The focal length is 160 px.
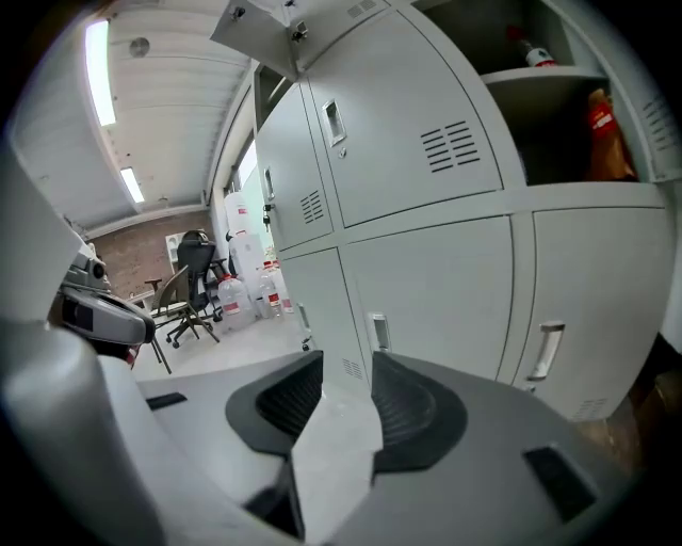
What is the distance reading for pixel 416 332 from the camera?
264mm

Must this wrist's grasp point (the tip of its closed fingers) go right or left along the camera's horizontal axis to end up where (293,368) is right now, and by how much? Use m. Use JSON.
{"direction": "left", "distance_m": 0.018}

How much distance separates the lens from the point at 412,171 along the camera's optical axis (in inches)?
7.77

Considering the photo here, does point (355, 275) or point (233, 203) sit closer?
point (355, 275)

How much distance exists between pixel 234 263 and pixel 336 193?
168.1cm

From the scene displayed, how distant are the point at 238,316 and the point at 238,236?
31.08 inches

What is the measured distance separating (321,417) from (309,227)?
0.593 metres

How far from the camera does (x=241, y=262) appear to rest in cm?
141.7

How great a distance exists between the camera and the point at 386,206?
240mm

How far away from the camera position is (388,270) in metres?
0.270

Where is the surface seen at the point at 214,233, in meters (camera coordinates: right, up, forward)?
(-3.415, 1.101, 3.491)

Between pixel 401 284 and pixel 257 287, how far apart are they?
1.574 meters

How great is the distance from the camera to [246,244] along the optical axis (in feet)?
4.801

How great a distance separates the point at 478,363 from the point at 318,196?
43.6 centimetres

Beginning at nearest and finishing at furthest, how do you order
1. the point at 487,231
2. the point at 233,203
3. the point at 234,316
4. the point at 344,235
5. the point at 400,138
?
the point at 487,231
the point at 400,138
the point at 344,235
the point at 234,316
the point at 233,203

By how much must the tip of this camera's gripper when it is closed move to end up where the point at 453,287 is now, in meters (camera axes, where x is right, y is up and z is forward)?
(0.163, 0.035, 0.100)

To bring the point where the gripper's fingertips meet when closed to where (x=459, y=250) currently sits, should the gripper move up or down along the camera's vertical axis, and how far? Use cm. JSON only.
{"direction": "up", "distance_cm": 8.6}

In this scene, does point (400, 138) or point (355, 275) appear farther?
point (355, 275)

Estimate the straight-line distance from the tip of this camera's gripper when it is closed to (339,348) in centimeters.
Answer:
36.0

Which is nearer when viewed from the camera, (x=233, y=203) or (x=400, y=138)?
(x=400, y=138)

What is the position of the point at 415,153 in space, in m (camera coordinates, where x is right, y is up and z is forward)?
(0.099, 0.173, 0.186)

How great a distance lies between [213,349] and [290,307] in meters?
0.754

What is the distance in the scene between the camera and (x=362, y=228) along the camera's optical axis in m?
0.280

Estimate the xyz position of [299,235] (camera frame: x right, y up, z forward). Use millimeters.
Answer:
(-116, 103, 403)

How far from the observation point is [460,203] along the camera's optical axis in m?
0.171

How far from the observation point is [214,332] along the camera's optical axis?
1306mm

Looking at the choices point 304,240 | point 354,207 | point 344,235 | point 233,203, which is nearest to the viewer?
point 354,207
